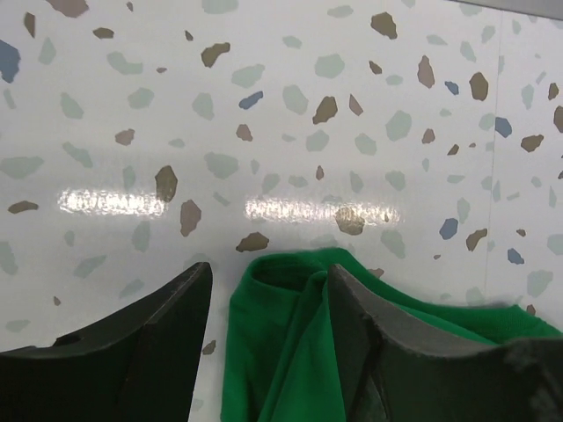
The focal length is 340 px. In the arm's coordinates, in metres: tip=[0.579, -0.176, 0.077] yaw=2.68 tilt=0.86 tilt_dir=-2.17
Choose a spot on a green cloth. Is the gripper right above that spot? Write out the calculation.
Green cloth: pixel (280, 364)
Where the gripper would land: (257, 257)
Offset right in the picture: about 0.011 m
Offset up in the picture: about -0.056 m
Picture right, in the arm's axes = (cos(yaw), sin(yaw)) = (cos(2.68), sin(2.68)) = (-0.895, 0.445)
Picture up, in the arm's axes = (-sin(yaw), cos(yaw)) = (-0.445, -0.895)
Move = offset right * picture right + offset up * picture up = 0.011 * (-0.895, 0.445) + (-0.056) * (-0.445, -0.895) = (0.015, 0.055) m
New position = tip + move = (0.579, -0.176) + (0.015, 0.055) = (0.594, -0.121) m
Distance to move = sqrt(0.015^2 + 0.055^2) = 0.057 m
Lined up (within 0.02 m)? 0.057 >= 0.02, so no
